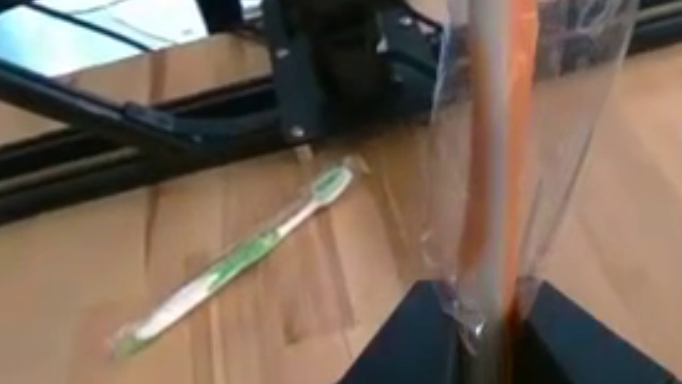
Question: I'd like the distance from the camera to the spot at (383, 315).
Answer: 49.2cm

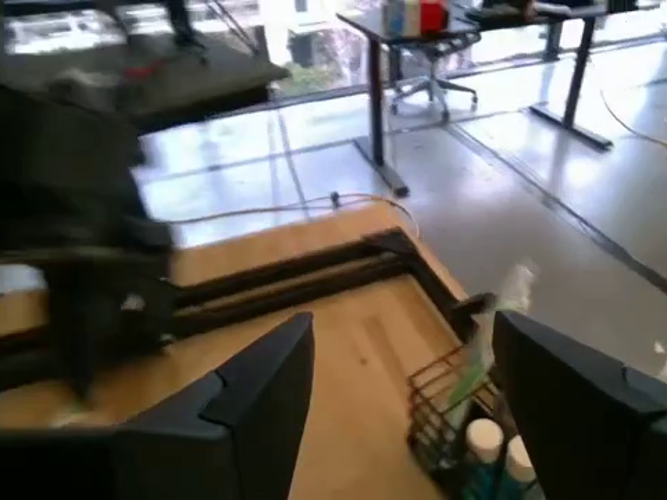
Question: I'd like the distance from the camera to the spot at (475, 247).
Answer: 204.0cm

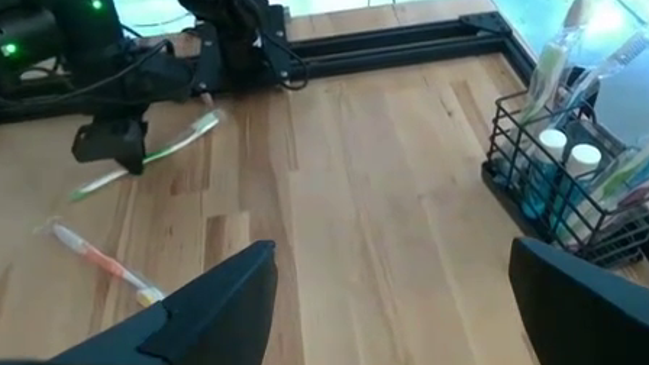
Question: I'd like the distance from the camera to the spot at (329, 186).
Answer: 51.5cm

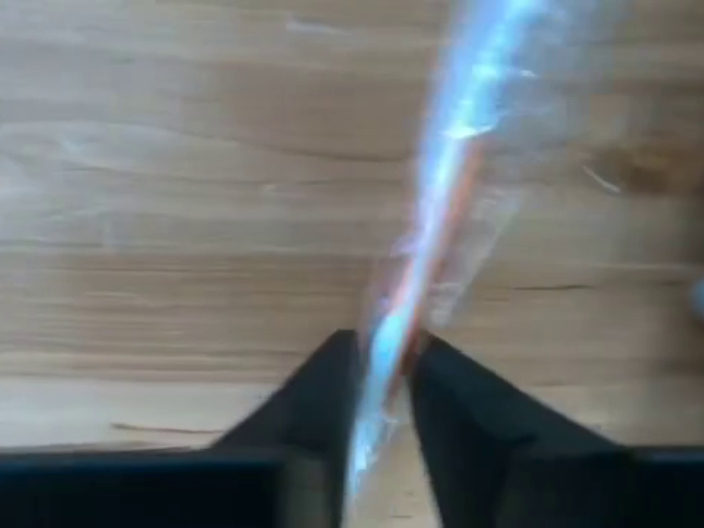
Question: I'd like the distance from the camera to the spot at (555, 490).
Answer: 4.8cm

